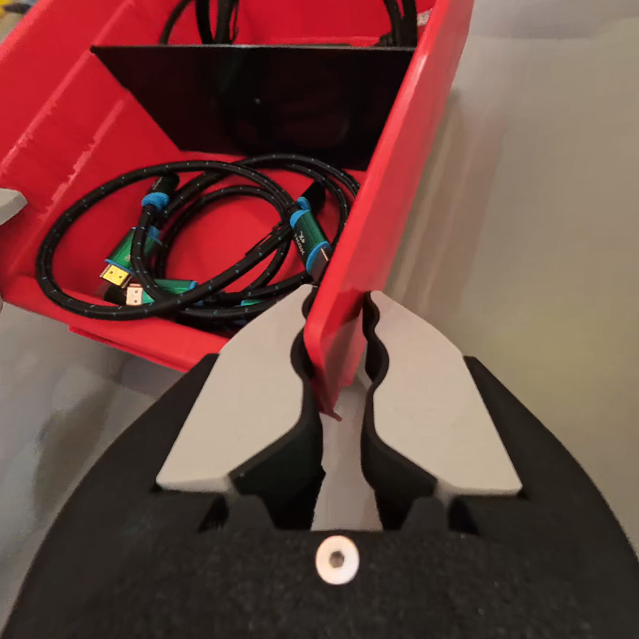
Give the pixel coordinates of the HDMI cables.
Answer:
(197, 262)

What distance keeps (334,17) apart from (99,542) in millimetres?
342

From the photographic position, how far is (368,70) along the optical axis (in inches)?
6.22

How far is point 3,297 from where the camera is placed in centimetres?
19.3

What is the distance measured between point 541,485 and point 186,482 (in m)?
0.065

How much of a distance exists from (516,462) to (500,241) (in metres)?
0.172

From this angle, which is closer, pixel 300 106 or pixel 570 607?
pixel 570 607

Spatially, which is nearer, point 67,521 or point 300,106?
point 67,521

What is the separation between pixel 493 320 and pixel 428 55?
12.9 cm

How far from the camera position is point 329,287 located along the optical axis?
10.2 cm

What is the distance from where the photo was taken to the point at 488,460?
65 mm

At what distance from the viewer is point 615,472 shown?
0.146 metres

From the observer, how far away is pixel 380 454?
6.8cm

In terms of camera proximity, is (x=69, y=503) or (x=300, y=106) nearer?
(x=69, y=503)

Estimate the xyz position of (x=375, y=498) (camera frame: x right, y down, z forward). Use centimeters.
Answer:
(2.9, 8.9, 17.0)

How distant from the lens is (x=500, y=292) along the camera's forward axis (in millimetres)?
190

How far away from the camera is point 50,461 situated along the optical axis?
231mm

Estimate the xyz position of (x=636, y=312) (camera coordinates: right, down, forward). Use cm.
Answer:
(16.4, -0.4, 16.6)
